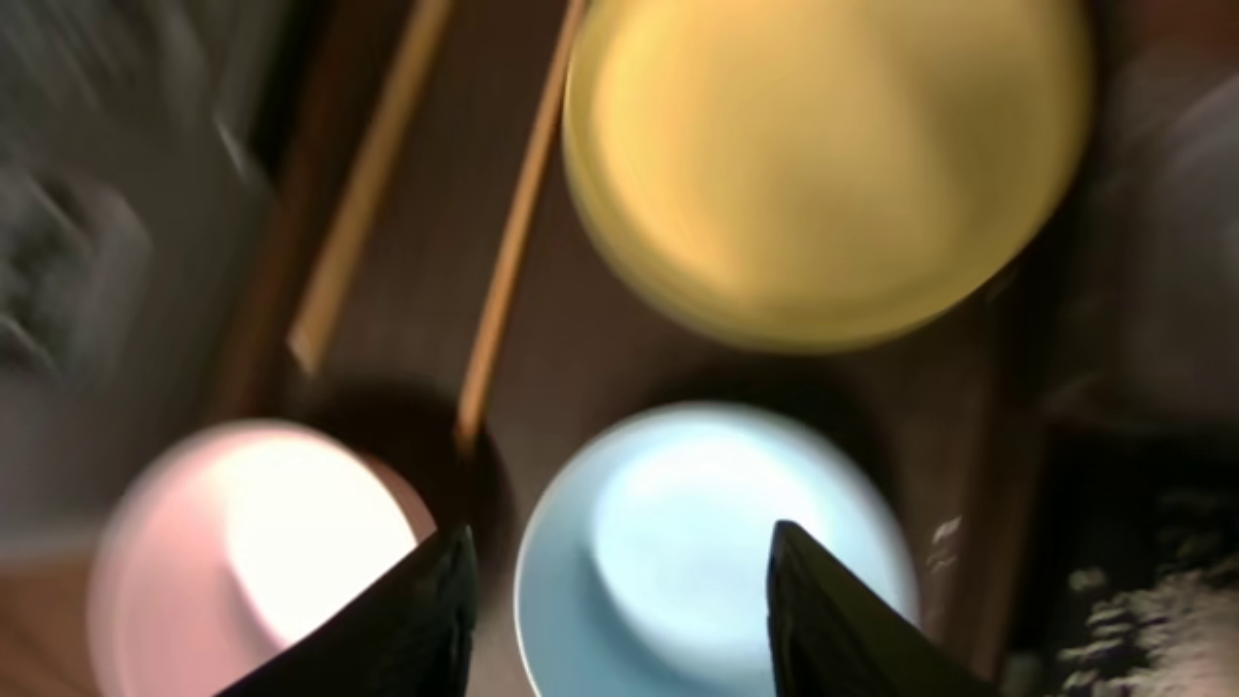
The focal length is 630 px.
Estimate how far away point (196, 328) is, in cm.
25.6
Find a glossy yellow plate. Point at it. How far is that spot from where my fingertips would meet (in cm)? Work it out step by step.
Where the fingertips would meet: at (612, 576), depth ≈ 9.5 cm
Glossy yellow plate: at (823, 144), depth ≈ 25.0 cm
Forward = object depth - fingertip depth = 25.0 - 9.5 = 15.5 cm
Right of the fingertips ≈ 8.4 cm
Down from the fingertips ≈ -11.5 cm
Straight-line distance = sqrt(forward^2 + right^2 + down^2) = sqrt(15.5^2 + 8.4^2 + (-11.5)^2) = 21.0 cm
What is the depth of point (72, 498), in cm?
22.2
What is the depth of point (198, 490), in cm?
22.0
